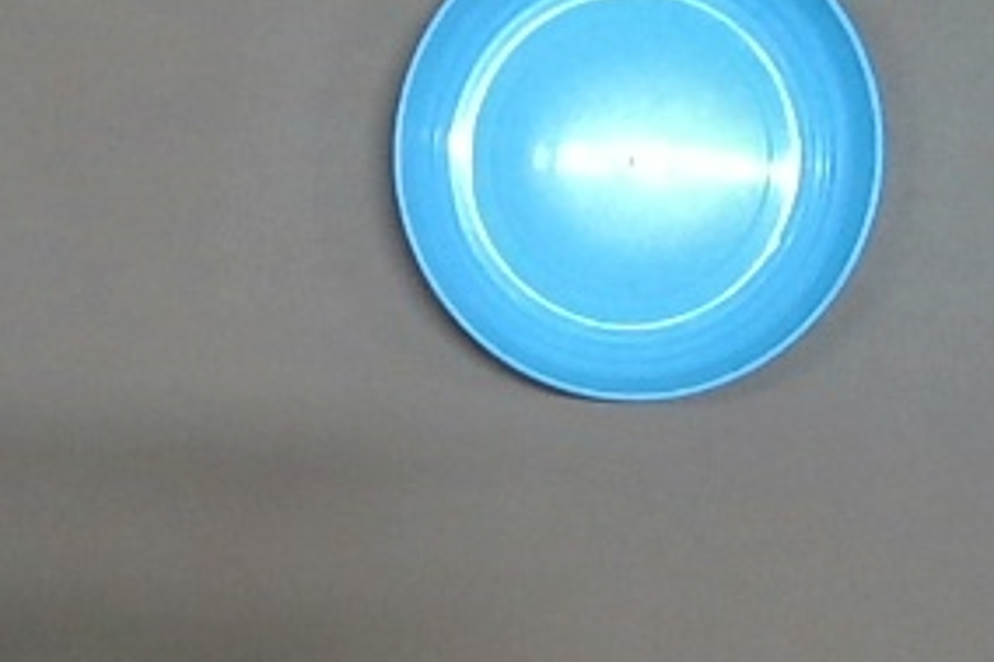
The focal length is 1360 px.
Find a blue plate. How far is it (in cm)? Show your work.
Location: (642, 96)
Opposite edges: (397, 150), (880, 150)
Size in the image = 880 - 397 = 483 px
Physical size ≈ 19.5 cm
Distance from the camera = focal length × physical size / size in the image = 1360 × 19.5 / 483 = 54.9 cm
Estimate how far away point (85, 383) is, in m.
0.583
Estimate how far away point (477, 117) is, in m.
0.562
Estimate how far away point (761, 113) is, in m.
0.560
